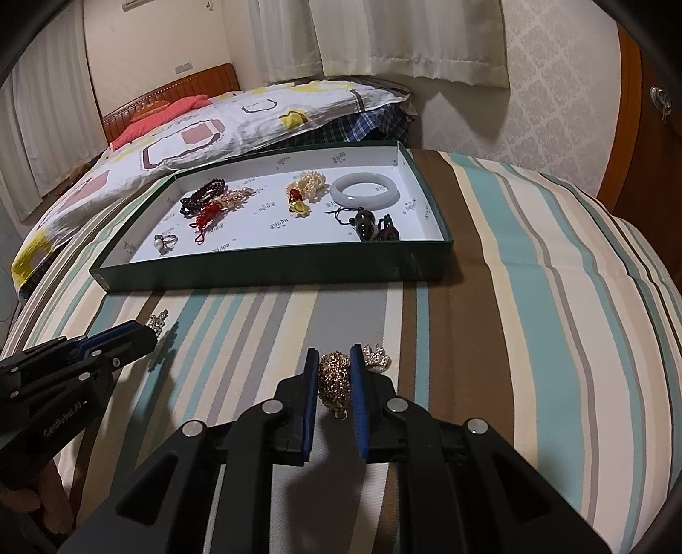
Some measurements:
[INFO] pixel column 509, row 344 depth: 131 mm
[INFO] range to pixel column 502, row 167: 344 mm
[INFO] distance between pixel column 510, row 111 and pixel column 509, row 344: 769 mm
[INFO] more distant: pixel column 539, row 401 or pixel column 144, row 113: pixel column 144, row 113
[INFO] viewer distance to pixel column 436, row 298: 162 mm
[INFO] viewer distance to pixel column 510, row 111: 479 mm
